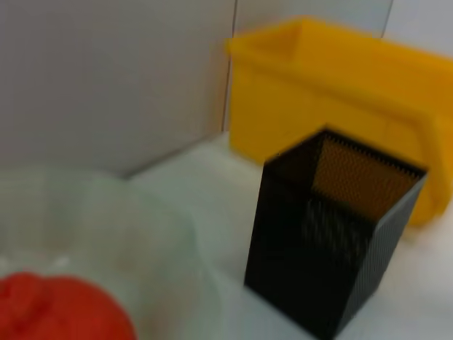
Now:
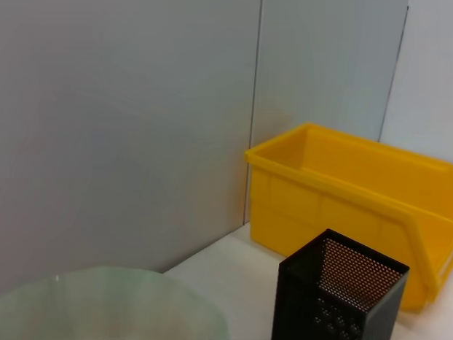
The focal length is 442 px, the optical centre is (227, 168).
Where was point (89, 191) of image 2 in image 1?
[17, 65]
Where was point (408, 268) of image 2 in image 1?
[428, 169]
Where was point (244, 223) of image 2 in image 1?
[222, 131]
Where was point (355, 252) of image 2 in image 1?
[359, 151]
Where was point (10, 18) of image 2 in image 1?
out of view
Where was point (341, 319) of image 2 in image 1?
[339, 228]
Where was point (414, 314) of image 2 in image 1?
[416, 230]
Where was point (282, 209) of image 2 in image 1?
[268, 110]
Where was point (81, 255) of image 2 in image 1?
[12, 151]
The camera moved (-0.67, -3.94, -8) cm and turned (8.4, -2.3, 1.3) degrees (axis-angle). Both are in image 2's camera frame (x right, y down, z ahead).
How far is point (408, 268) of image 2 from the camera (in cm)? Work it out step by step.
In image 1: (428, 169)
Lens distortion: small
With the camera's turn undone = (428, 169) rotated by (-8.4, 2.3, -1.3) degrees = (453, 230)
Parallax in x = 453 - 408 = 45 px
Pixels from centre = 453 - 227 = 226 px
Depth = (focal length * move right - pixels from centre * move ahead) / parallax = (442 * (-0.67) - 226 * (-8)) / 45 = (-296.14 - (-1808)) / 45 = 1511.86 / 45 = 33.6 cm
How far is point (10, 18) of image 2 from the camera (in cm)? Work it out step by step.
In image 1: out of view, so can't triangulate
Depth by eye ≈ 29.1 cm
